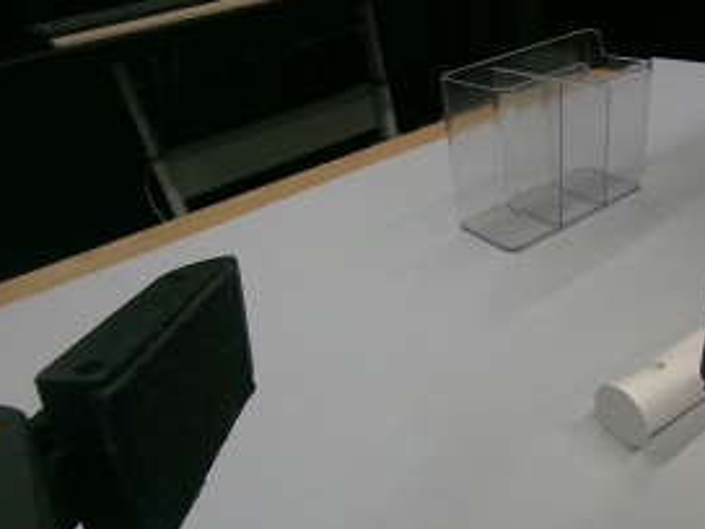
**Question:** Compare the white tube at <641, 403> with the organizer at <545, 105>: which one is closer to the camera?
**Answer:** white tube

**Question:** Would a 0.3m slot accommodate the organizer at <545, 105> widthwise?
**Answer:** yes

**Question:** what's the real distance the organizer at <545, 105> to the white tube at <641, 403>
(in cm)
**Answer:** 18.5

